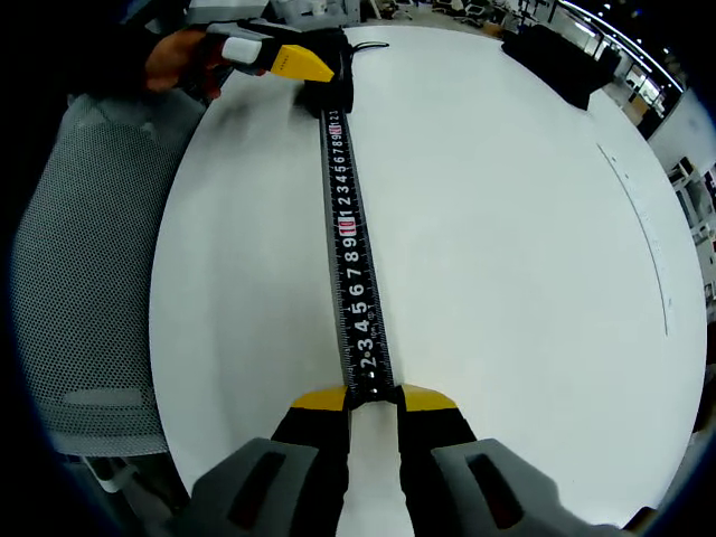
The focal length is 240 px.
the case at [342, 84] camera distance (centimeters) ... 15.8
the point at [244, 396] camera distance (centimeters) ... 12.4
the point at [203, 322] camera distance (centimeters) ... 13.8
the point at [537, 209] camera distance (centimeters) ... 15.5
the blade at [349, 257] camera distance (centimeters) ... 13.3
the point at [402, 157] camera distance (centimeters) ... 17.0
